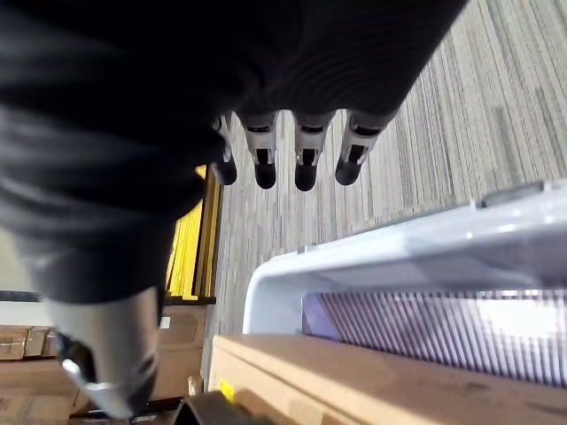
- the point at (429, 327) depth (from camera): 16 cm
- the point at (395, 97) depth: 9 cm
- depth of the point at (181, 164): 6 cm
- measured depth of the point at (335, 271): 20 cm
